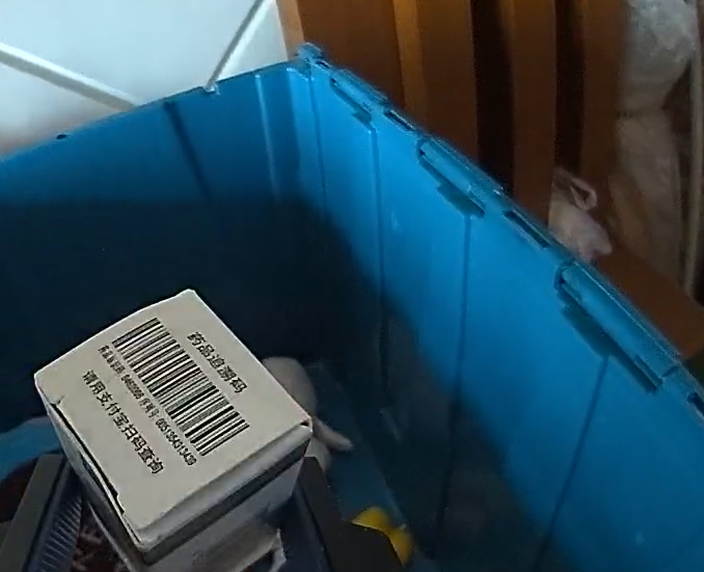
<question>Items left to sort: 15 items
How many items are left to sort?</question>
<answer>There are 15 items left to sort.</answer>
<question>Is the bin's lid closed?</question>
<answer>No, it's open.</answer>
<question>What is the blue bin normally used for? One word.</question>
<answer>Storage</answer>
<question>Along the viewing direction, how far away is the white barcode box near 176,428?</question>
<answer>8.3 centimeters</answer>
<question>Estimate depth: the blue crate near 558,345.</question>
<answer>25.9 centimeters</answer>
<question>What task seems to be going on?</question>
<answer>A gripper seems to be moving a small white box into or out of a blue bin.</answer>
